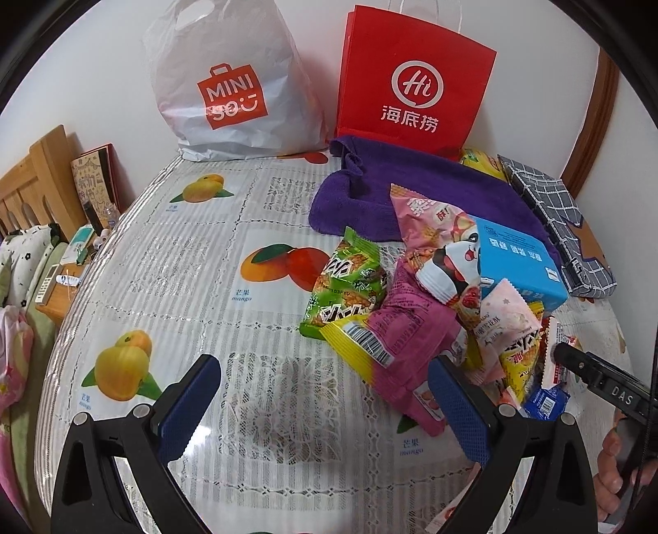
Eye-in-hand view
closer to camera (the spot at pixel column 343, row 380 vs the spot at pixel column 275, row 272)	the spot at pixel column 343, row 380
depth at the spot at pixel column 387, row 88	29.1 cm
depth reading for the spot at pixel column 337, row 211	24.2 cm
direct distance the spot at pixel column 275, row 272–the spot at pixel column 326, row 390	11.0 cm
the spot at pixel column 453, row 242 depth (from camera)	13.6 cm
